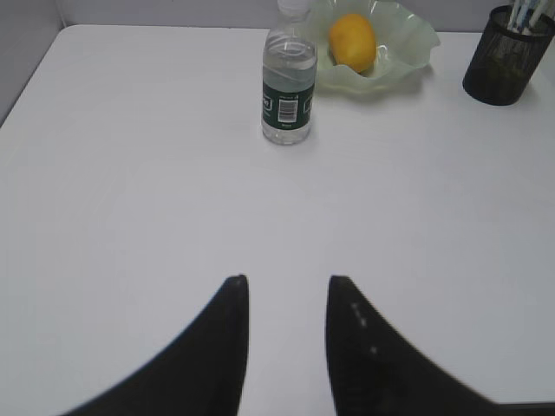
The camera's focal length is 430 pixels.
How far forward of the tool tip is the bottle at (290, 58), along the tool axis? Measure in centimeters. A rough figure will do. 35 cm
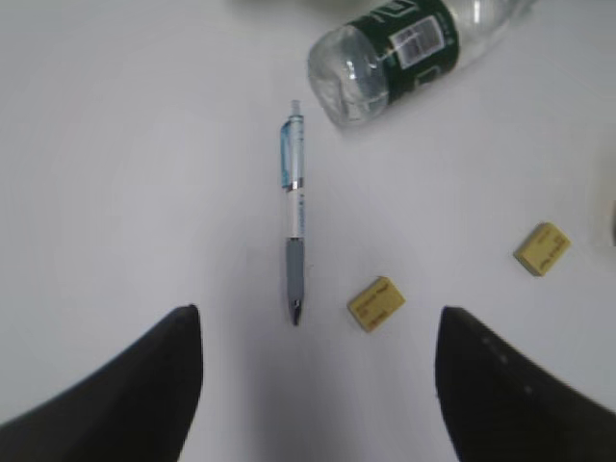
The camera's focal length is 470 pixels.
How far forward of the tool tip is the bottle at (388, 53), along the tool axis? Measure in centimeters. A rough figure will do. 19 cm
